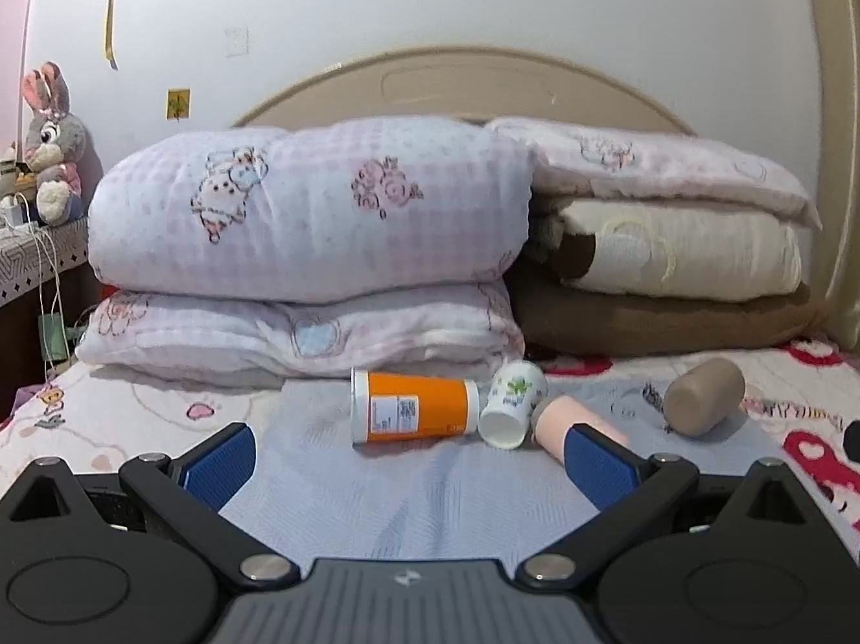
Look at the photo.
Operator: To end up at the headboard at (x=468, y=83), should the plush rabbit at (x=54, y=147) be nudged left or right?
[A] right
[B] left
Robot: [A] right
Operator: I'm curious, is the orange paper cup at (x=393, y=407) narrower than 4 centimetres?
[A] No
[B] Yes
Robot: [A] No
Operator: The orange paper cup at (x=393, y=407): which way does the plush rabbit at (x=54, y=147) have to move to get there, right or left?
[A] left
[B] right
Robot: [B] right
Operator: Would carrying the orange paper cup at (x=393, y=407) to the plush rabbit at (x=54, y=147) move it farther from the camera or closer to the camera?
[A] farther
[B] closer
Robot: [A] farther
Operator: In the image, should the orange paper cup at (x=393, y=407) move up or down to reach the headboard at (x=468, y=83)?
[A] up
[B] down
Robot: [A] up
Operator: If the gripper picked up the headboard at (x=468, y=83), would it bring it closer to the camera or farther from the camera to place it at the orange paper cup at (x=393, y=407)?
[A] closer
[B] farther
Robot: [A] closer
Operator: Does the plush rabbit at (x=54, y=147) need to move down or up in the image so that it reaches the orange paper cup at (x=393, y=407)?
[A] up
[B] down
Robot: [B] down
